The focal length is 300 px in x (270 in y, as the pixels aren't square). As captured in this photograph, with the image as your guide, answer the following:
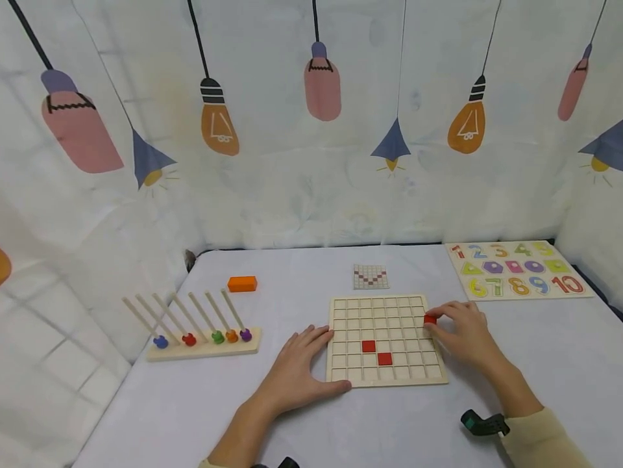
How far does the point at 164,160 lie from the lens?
0.738 m

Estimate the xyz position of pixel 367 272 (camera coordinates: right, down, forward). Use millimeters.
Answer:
(146, 110, 769)

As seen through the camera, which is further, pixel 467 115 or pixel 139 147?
pixel 139 147

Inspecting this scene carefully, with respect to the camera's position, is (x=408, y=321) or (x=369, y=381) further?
(x=408, y=321)

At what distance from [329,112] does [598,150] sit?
0.651 meters

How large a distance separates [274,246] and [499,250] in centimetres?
64.4

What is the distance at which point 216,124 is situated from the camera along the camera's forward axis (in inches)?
26.84

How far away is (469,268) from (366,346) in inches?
14.33

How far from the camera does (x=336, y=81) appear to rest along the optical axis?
23.87 inches

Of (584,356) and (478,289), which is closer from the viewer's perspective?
(584,356)

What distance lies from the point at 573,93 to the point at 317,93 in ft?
1.776

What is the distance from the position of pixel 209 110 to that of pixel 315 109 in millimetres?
217

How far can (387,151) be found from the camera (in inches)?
26.40

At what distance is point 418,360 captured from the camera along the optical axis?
554 millimetres

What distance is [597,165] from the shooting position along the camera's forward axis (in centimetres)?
62.5

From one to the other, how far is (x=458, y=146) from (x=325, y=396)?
621 mm

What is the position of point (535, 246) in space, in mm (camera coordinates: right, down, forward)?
(642, 39, 775)

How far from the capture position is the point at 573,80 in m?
0.535

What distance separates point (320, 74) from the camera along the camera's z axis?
0.603 m

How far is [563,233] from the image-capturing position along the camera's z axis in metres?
0.779

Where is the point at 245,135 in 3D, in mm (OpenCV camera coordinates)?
(-139, -238, 688)
